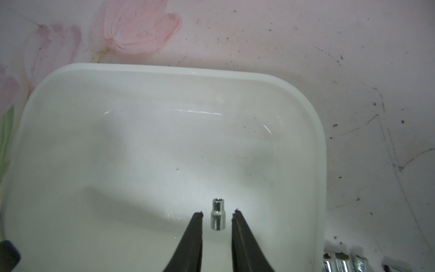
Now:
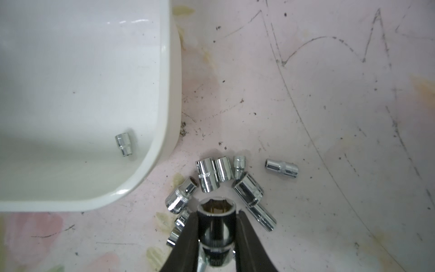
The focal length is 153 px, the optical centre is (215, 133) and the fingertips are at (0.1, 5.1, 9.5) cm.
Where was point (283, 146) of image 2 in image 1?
[401, 251]
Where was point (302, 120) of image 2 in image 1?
[420, 228]
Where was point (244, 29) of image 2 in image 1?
[360, 130]
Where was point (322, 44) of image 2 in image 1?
out of view
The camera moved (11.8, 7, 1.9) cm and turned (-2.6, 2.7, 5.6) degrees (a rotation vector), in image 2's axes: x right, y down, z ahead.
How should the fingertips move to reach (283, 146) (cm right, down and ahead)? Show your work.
Match in image 1: (401, 251)
Lens distortion: small
Without the rotation = (401, 251) rotated by (2.6, -2.7, -5.6) degrees = (388, 218)
Parallax in x = 388 − 283 = 105 px
Pixels from centre = 388 − 215 = 173 px
Depth = (focal length × move right − pixels from centre × move ahead) ÷ parallax = (153 × 11.8 − 173 × 1.9) ÷ 105 = (1805.4 − 328.7) ÷ 105 = 1476.7 ÷ 105 = 14.1 cm
Right of the camera = (x − centre x) × depth ÷ focal length = (283 − 215) × 14.1 ÷ 153 = 6.3 cm
Down from the camera = (y − centre y) × depth ÷ focal length = (146 − 133) × 14.1 ÷ 153 = 1.2 cm
From the fingertips = (right, down, depth) − fingertips = (6.3, 1.2, 14.1) − (0.1, 5.1, 9.5) = (6.2, -3.9, 4.6) cm
Is that point where the fingertips would close? no
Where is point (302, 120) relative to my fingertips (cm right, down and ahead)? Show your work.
Match in image 1: (420, 228)
Lens distortion: small
Without the rotation = (420, 228) rotated by (2.6, -2.7, -5.6) degrees = (404, 195)
Parallax in x = 404 − 302 = 102 px
Pixels from centre = 404 − 215 = 189 px
Depth = (focal length × move right − pixels from centre × move ahead) ÷ parallax = (153 × 11.8 − 189 × 1.9) ÷ 102 = (1805.4 − 359.1) ÷ 102 = 1446.3 ÷ 102 = 14.2 cm
Right of the camera = (x − centre x) × depth ÷ focal length = (302 − 215) × 14.2 ÷ 153 = 8.1 cm
Down from the camera = (y − centre y) × depth ÷ focal length = (120 − 133) × 14.2 ÷ 153 = -1.2 cm
From the fingertips = (right, down, depth) − fingertips = (8.1, -1.2, 14.2) − (0.1, 5.1, 9.5) = (8.0, -6.3, 4.7) cm
Is that point where the fingertips would close? no
